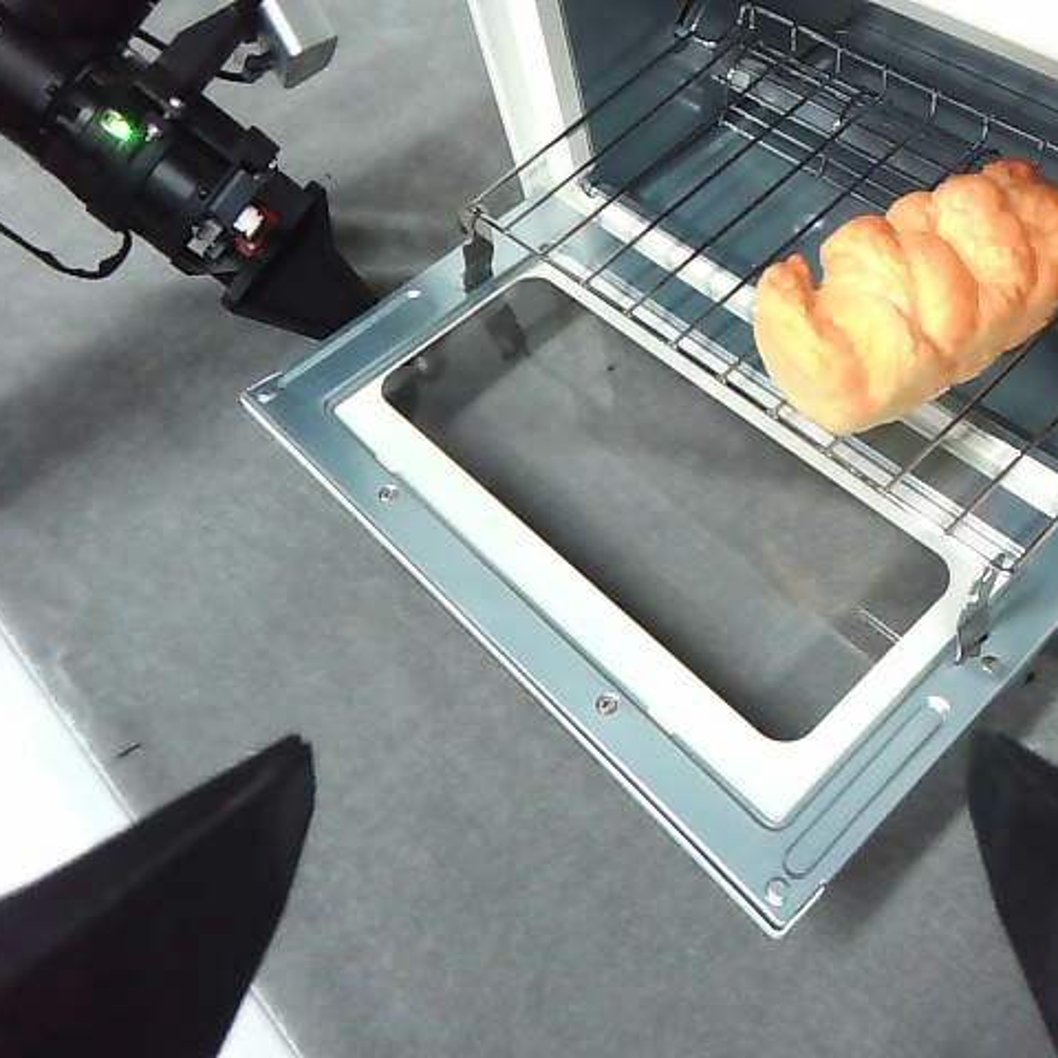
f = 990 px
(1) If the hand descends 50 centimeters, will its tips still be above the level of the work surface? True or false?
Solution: False.
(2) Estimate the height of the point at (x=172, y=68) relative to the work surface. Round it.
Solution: 14 centimeters.
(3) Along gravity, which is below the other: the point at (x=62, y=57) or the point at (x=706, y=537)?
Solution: The point at (x=706, y=537).
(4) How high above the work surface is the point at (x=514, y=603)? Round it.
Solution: 4 centimeters.
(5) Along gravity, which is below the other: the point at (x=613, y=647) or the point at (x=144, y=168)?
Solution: The point at (x=613, y=647).
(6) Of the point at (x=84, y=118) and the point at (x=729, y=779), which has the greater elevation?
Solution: The point at (x=84, y=118).
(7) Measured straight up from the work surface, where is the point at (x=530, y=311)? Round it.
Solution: 0 centimeters.
